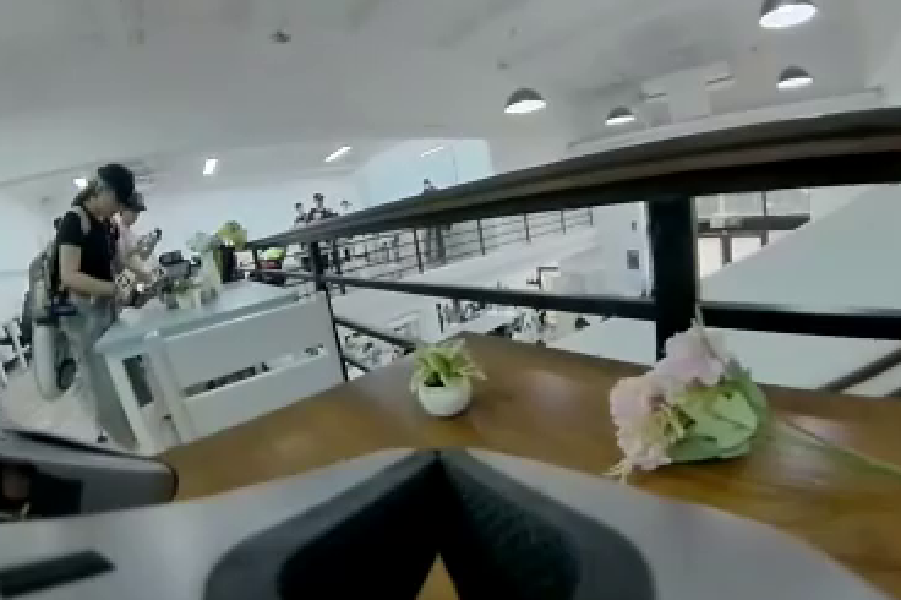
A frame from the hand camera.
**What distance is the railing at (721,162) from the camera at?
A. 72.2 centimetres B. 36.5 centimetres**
B

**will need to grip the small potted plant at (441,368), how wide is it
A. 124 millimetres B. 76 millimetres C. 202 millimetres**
B

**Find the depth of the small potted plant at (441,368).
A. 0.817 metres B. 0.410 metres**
B

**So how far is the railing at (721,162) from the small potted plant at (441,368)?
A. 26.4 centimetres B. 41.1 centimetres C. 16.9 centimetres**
B

